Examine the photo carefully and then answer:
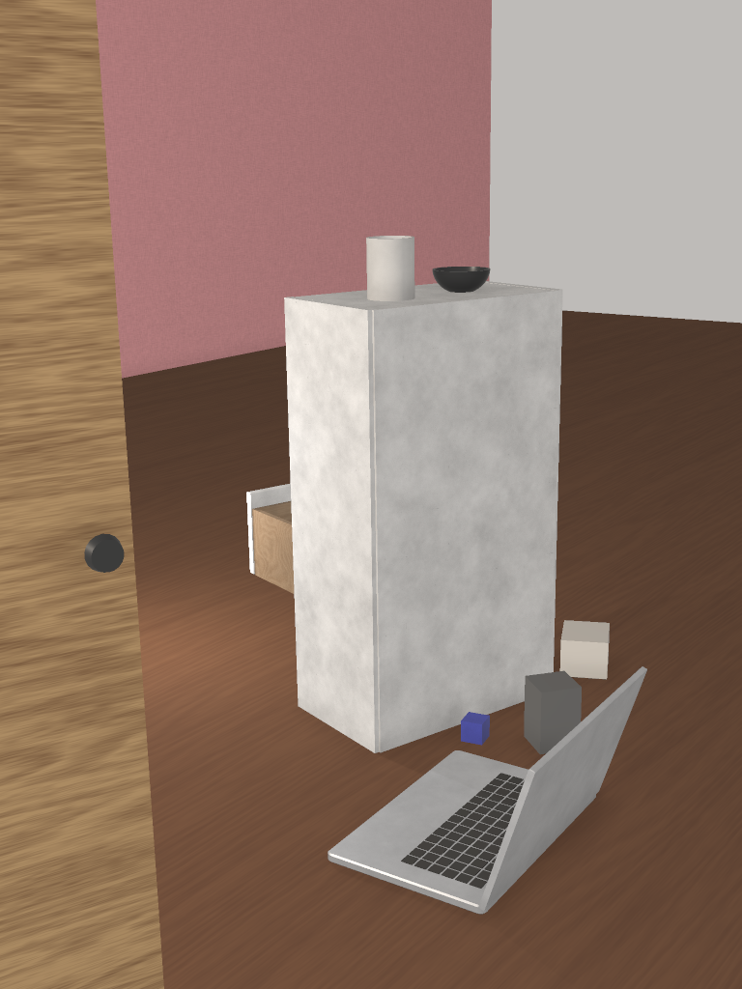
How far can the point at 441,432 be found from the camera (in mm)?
1775

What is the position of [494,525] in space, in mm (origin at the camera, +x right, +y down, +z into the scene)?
(185, 47, 1876)

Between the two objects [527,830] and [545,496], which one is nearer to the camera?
[527,830]

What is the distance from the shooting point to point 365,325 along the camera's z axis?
5.477 feet

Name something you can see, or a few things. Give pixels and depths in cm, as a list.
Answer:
- laptop [475,809]: 164.5 cm
- mug [390,268]: 174.5 cm

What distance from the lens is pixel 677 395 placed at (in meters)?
4.409

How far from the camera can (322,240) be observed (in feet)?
18.955

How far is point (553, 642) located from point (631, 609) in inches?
16.55

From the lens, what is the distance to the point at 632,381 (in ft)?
15.336

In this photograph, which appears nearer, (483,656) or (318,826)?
(318,826)

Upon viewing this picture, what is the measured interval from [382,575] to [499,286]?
1.629 feet

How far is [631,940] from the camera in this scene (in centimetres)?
139.1

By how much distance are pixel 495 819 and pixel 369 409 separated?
56.6 cm

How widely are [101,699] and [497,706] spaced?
1121mm

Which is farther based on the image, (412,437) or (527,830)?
(412,437)

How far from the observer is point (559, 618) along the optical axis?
7.687 ft

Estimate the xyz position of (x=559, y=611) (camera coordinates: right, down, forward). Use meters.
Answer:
(0.359, 0.223, 2.377)

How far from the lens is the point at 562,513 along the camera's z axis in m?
3.015
